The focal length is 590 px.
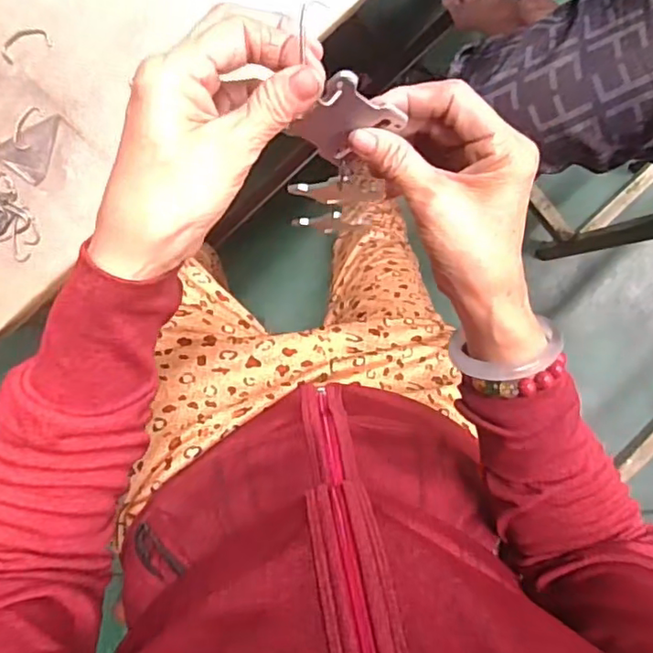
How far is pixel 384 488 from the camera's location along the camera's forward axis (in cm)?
39.3

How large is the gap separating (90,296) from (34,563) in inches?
5.83

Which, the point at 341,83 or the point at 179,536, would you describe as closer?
the point at 341,83

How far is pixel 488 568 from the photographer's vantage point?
31.7 cm

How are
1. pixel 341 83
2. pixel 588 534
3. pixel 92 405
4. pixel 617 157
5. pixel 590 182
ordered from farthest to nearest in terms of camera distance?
pixel 590 182
pixel 617 157
pixel 588 534
pixel 92 405
pixel 341 83

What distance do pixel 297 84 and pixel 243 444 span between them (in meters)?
0.271

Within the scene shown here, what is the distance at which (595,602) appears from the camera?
0.305 m

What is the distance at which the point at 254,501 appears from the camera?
39.1 centimetres

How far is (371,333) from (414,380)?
72 mm

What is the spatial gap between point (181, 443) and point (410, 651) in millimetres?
291

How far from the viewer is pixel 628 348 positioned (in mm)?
1248

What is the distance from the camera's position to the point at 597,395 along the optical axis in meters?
1.254

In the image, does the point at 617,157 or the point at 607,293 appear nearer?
the point at 617,157

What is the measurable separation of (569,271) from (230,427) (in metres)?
0.958

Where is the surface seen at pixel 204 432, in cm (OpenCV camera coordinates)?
(-9.9, 8.7, 48.9)

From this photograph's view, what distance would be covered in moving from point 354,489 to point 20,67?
36.0 cm

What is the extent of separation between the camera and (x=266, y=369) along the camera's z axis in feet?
1.782

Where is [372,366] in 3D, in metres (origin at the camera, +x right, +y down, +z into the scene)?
(0.044, 0.037, 0.539)

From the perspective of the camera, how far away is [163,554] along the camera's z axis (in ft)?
1.317

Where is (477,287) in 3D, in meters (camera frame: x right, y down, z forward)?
(0.075, -0.019, 0.287)

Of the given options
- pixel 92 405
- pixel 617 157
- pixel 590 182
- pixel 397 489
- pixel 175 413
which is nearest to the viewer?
pixel 92 405

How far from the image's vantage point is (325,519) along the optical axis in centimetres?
28.9

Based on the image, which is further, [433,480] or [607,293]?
[607,293]
